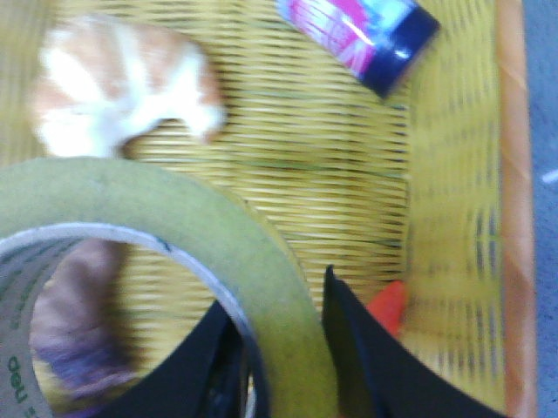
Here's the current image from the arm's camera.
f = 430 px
I want to know how far the tape located at column 174, row 252 is from the camera.
That's 9 centimetres.

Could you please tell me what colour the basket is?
The basket is yellow.

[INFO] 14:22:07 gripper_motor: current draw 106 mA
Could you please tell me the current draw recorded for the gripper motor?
The recorded current draw was 106 mA.

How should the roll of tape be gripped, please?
Grip it firmly by its rim.

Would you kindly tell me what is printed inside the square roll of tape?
The roll is round; it says "deli".

Find the depth of pixel column 477, row 182.
Estimated at 22 centimetres.

